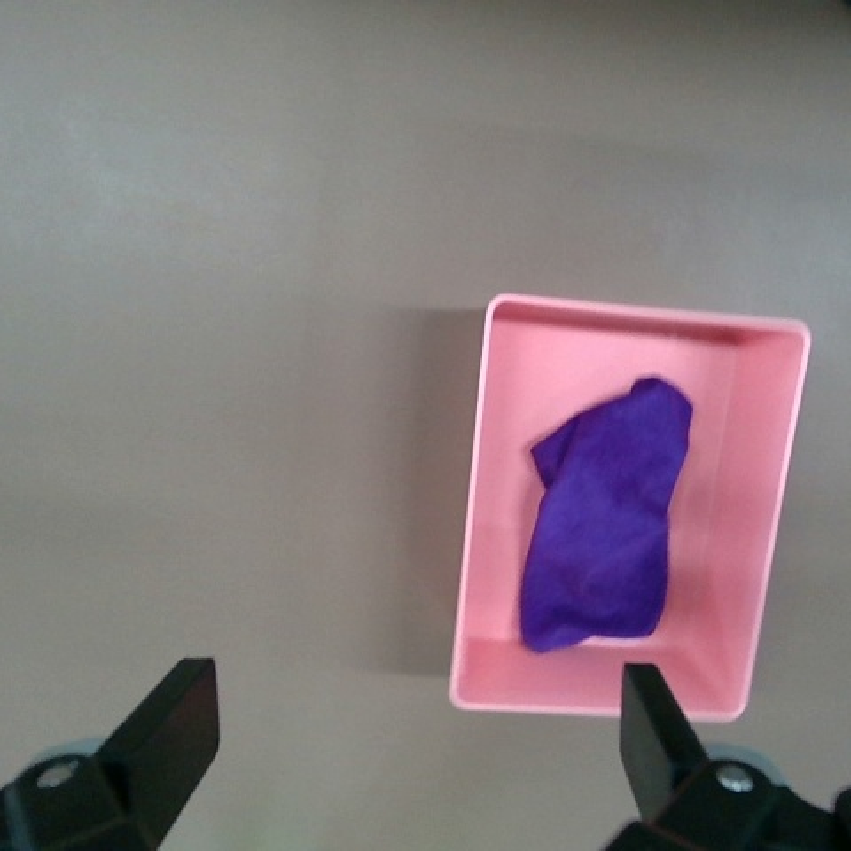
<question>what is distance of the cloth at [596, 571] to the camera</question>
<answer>About 60.3 centimeters</answer>
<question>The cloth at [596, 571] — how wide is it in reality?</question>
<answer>About 11.2 centimeters</answer>
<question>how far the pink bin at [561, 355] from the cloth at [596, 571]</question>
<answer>About 19.2 centimeters</answer>
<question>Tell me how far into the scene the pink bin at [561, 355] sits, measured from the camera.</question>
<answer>About 59.0 centimeters</answer>
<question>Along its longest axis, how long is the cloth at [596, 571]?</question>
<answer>About 21.5 centimeters</answer>
